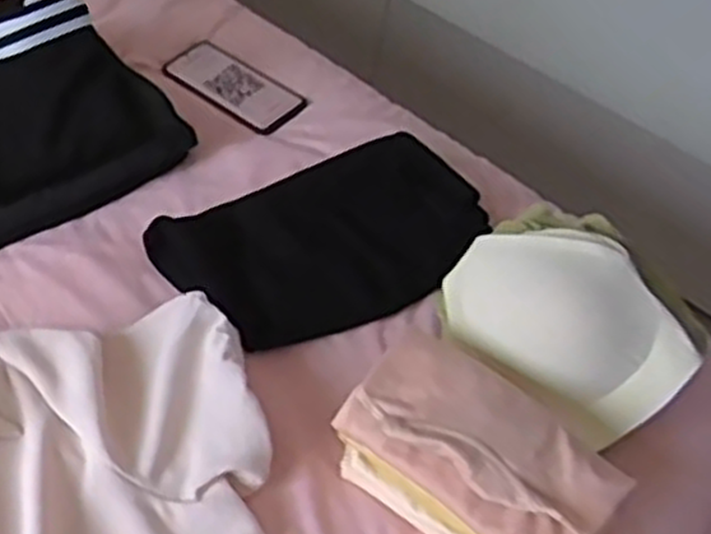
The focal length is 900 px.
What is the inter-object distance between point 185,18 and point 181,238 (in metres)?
0.404

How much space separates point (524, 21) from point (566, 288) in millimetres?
846

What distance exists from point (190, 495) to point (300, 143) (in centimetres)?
43.5

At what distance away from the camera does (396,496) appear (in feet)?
2.259

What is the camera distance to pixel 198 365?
70.5cm

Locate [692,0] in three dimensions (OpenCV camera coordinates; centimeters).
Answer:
(43.5, -35.3, 125.2)

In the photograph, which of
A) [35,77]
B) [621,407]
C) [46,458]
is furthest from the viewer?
[35,77]

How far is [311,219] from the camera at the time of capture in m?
0.827

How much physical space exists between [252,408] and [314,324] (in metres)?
0.149

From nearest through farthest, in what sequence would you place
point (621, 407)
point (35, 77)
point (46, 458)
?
point (46, 458)
point (621, 407)
point (35, 77)

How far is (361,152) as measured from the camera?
2.870 feet

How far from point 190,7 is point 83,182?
406 mm

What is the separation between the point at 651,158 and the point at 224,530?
0.992 meters

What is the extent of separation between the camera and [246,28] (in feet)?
3.575

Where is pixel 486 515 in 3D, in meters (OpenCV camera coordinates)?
(0.085, 0.168, 0.647)

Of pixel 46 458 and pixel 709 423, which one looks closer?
pixel 46 458

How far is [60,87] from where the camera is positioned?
0.831m

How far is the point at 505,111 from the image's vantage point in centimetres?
158.1

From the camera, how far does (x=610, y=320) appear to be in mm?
736

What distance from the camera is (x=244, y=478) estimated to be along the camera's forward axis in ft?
2.174

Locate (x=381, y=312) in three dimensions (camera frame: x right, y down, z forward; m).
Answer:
(0.020, 0.040, 0.818)
